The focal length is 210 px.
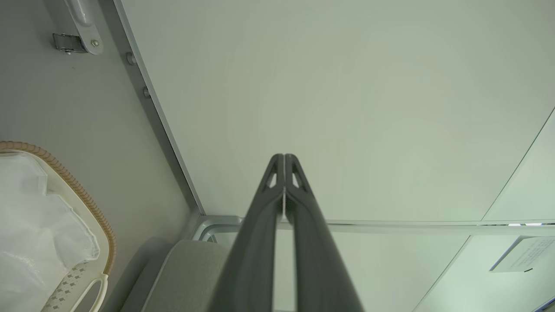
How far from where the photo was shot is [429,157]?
2.080ft

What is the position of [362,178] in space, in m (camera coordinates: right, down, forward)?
(0.287, 0.105, 0.723)

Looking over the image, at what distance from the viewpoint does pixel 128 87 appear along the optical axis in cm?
61.5

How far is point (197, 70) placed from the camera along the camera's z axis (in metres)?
0.57

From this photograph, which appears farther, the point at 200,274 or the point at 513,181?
the point at 513,181

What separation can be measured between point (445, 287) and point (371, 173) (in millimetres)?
959

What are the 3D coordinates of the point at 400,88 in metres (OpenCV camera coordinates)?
(0.308, -0.149, 0.531)

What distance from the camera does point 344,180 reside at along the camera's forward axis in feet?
2.41

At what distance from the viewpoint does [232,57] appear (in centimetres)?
53.8

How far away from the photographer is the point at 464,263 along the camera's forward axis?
930 mm

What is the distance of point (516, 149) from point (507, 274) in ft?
2.67

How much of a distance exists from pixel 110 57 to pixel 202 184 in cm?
49.2

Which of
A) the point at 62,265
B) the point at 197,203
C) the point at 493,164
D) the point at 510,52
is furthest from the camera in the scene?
the point at 197,203

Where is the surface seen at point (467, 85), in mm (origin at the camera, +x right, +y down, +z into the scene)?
(462, -153, 504)

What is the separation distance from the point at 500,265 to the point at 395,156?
0.89 m

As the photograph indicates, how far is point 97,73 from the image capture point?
51.4cm

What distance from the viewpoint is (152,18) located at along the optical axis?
19.70 inches

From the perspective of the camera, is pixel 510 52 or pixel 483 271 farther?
pixel 483 271

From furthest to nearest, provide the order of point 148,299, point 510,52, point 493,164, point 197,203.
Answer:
point 197,203 > point 493,164 > point 148,299 > point 510,52

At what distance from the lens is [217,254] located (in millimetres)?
630

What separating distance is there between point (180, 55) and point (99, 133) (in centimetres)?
28.7

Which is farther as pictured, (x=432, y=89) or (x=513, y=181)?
(x=513, y=181)

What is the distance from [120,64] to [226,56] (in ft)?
1.06
